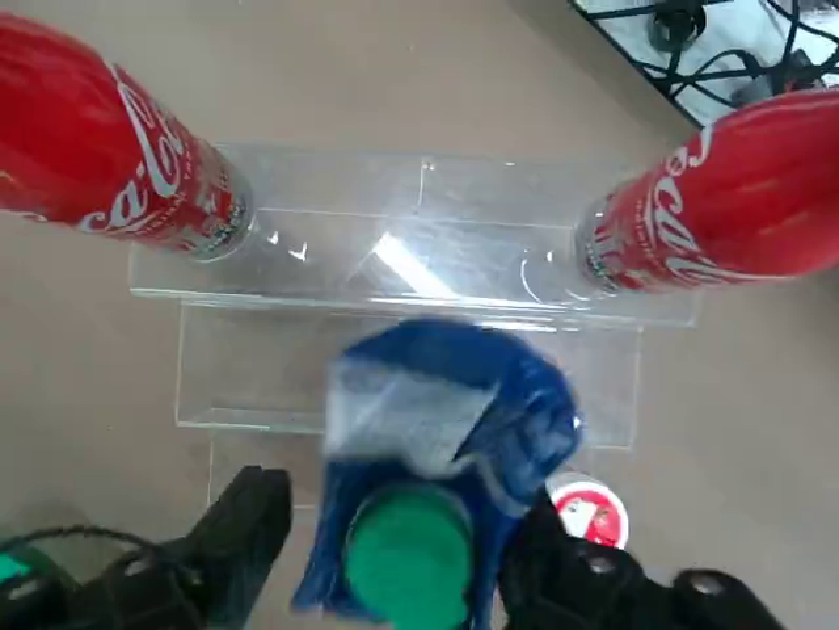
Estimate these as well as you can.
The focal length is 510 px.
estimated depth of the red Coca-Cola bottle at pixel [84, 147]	12.8 cm
